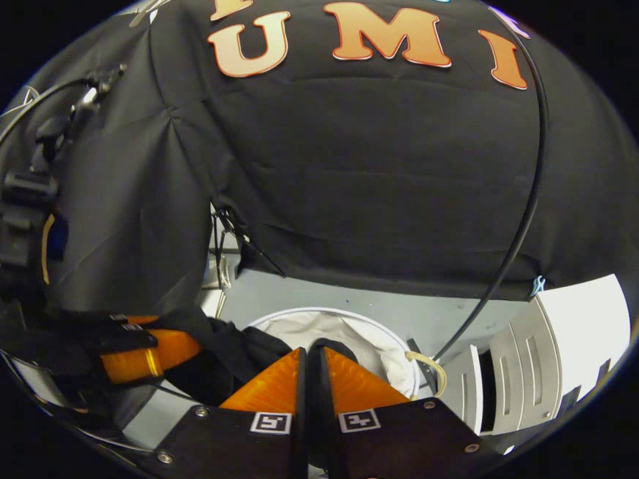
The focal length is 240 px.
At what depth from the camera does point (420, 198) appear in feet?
2.506

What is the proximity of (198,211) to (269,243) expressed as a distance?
37.7cm

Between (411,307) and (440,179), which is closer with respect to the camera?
(440,179)

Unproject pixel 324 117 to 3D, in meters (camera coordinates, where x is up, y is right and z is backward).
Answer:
(0.442, 0.022, -0.655)

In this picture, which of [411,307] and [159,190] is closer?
[159,190]

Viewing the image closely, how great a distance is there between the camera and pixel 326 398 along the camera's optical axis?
0.079 m

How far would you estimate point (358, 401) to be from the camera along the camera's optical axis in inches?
2.96

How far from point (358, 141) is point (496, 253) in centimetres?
82.4

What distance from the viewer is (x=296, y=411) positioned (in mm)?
68

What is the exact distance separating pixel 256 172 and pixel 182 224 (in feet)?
1.342

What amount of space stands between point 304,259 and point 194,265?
54.3 cm

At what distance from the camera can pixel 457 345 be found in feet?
2.938

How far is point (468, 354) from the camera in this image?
513 millimetres

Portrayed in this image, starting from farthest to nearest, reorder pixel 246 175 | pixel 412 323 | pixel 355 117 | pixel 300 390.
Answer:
1. pixel 412 323
2. pixel 246 175
3. pixel 355 117
4. pixel 300 390

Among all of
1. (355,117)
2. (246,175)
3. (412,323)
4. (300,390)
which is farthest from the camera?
(412,323)

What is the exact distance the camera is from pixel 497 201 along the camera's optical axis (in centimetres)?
67.9

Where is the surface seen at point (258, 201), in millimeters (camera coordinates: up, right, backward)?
(183, -251, -939)

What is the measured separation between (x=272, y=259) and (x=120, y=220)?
74.7cm

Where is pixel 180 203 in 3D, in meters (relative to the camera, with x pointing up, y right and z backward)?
(0.174, -0.574, -0.838)

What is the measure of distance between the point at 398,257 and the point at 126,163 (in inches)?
47.16

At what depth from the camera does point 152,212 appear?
73.8 cm

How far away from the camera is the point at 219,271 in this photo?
43.73 inches

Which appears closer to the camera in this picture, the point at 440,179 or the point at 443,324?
the point at 440,179
